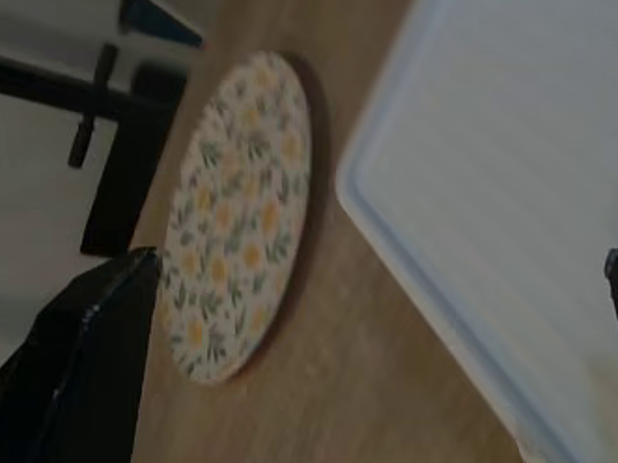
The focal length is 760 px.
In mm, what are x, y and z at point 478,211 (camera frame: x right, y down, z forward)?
(58, -7, 257)

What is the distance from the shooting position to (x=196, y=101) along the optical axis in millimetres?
545

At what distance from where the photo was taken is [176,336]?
0.468m

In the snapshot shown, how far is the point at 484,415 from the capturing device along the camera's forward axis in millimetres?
238

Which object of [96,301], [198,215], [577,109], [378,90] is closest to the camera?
[96,301]

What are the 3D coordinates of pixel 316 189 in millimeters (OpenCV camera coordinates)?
(4, -21, 368)

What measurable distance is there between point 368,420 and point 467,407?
5.6 cm

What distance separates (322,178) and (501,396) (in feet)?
0.602

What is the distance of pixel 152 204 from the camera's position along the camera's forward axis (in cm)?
58.6

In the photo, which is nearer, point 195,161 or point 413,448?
point 413,448

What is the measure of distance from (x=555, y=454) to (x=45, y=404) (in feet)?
0.474

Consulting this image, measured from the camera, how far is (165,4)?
1.161 metres

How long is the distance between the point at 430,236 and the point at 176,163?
1.054ft

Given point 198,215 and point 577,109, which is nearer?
point 577,109

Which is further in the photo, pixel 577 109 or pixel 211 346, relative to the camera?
pixel 211 346

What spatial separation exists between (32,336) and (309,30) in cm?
35.0

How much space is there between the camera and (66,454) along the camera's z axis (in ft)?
0.256

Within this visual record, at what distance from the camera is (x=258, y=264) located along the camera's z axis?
39.4cm

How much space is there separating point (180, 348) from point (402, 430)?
0.217m

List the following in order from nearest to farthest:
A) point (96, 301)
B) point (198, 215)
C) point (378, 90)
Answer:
point (96, 301) < point (378, 90) < point (198, 215)

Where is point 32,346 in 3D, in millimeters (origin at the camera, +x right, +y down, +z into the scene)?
(-30, 12, 82)

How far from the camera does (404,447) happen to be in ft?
0.887

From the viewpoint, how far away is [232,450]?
0.389 metres
